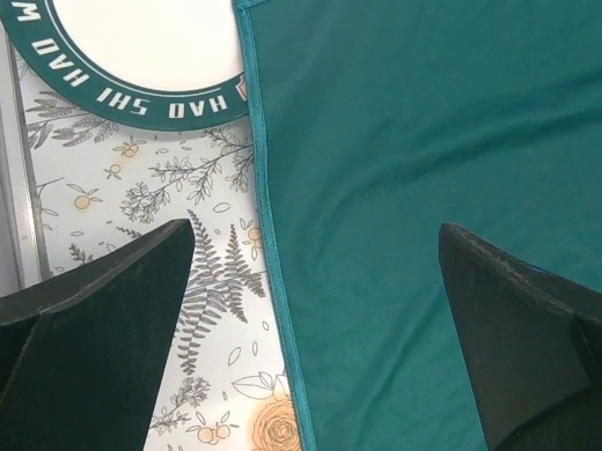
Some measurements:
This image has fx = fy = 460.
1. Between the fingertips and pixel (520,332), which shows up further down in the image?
pixel (520,332)
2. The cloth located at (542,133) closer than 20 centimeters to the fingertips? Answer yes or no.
no
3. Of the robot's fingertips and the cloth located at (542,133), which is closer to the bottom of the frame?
the robot's fingertips
